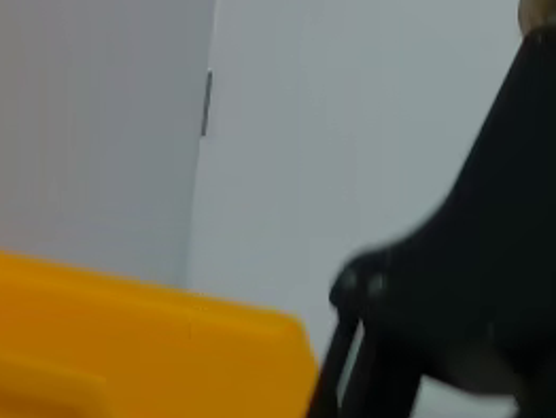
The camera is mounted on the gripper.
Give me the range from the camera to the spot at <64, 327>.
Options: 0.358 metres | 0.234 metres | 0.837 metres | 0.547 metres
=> 0.547 metres
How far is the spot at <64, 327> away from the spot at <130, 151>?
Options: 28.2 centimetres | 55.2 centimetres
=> 28.2 centimetres
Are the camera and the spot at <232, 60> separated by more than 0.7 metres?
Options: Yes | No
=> Yes
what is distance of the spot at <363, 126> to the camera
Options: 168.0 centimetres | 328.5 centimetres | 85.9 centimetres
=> 85.9 centimetres
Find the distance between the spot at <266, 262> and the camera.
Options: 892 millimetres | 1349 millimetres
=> 892 millimetres
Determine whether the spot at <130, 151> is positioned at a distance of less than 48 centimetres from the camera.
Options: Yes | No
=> No
